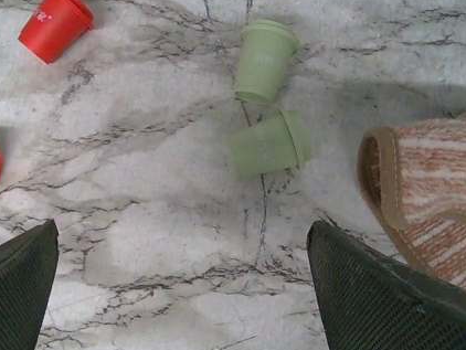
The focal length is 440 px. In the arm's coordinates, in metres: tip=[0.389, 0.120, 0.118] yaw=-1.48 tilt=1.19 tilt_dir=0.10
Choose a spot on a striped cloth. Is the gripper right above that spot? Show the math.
Striped cloth: pixel (445, 183)
Where the gripper would land: (188, 270)
Error right in the picture ≈ 0.120 m
Error up in the picture ≈ 0.030 m
Picture right, in the arm's axes = (cos(yaw), sin(yaw)) = (cos(-1.48), sin(-1.48)) = (0.091, -0.996)
Picture up, in the arm's axes = (-sin(yaw), cos(yaw)) = (0.996, 0.091)
Move = error right × picture right + error up × picture up = 0.120 × (0.091, -0.996) + 0.030 × (0.996, 0.091) = (0.041, -0.117) m
Goal = tip + move = (0.389, 0.120) + (0.041, -0.117) = (0.430, 0.003) m
Distance to move = √(0.041² + (-0.117)²) = 0.124 m
Lined up (within 0.02 m)? 0.124 ≥ 0.02, so no
